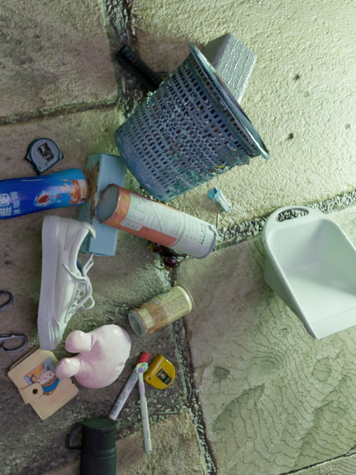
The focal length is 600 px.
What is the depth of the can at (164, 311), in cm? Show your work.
Opposite edges: (130, 327), (190, 293)
Actual span across the view ≈ 12.8 cm
Span in the image = sqrt((190 - 130)^2 + (327 - 293)^2) = 69 px
Distance from the camera = focal length * actual span / span in the image = 600 * 12.8 / 69 = 111.3 cm
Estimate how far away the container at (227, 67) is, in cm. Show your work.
Opposite edges: (204, 45), (241, 99)
Actual span across the view ≈ 12.3 cm
Span in the image = sqrt((241 - 204)^2 + (99 - 45)^2) = 65 px
Distance from the camera = focal length * actual span / span in the image = 600 * 12.3 / 65 = 113.5 cm
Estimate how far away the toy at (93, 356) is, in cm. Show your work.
Opposite edges: (59, 360), (127, 360)
Actual span across the view ≈ 11.8 cm
Span in the image = 127 - 59 = 68 px
Distance from the camera = focal length * actual span / span in the image = 600 * 11.8 / 68 = 104.1 cm
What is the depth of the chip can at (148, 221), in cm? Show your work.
Opposite edges: (98, 199), (215, 245)
Actual span across the view ≈ 21.3 cm
Span in the image = sqrt((215 - 98)^2 + (245 - 199)^2) = 126 px
Distance from the camera = focal length * actual span / span in the image = 600 * 21.3 / 126 = 101.4 cm
